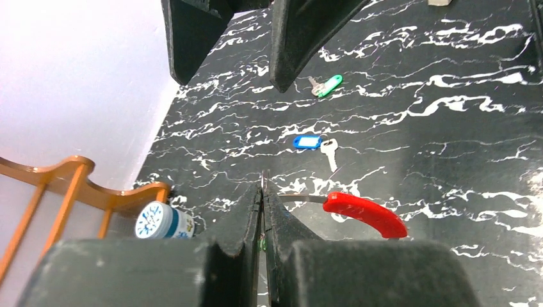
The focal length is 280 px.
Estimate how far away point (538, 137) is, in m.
0.28
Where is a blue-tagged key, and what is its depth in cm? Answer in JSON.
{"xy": [306, 142], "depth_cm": 42.9}
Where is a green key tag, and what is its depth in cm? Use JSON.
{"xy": [330, 84], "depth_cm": 45.9}
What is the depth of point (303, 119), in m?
0.46
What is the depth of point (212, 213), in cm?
46.4
